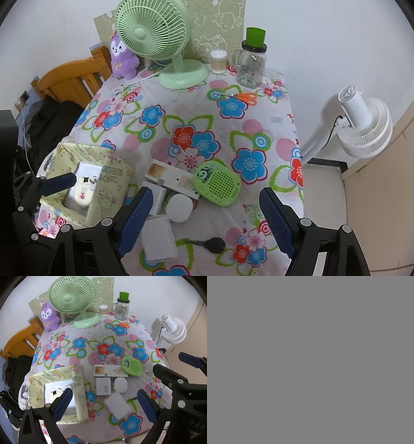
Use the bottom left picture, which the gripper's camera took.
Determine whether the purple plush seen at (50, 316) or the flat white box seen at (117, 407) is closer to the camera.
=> the flat white box
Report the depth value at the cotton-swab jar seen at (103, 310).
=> 41.2 centimetres
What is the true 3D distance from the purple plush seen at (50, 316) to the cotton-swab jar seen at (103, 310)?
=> 34.6 centimetres
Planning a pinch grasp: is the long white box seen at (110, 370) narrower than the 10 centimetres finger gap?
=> yes
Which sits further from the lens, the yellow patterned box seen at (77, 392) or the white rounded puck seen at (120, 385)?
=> the white rounded puck
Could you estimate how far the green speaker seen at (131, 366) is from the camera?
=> 28.3 centimetres
